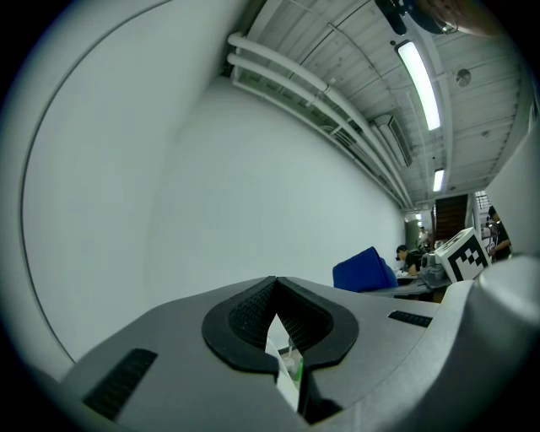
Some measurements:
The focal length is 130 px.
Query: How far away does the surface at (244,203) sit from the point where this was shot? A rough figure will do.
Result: 0.9 meters.
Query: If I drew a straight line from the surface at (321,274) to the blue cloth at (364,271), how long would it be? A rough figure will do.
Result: 1.3 meters.
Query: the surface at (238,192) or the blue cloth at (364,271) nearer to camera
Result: The blue cloth at (364,271).
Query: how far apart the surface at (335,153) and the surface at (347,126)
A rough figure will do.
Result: 0.4 meters.
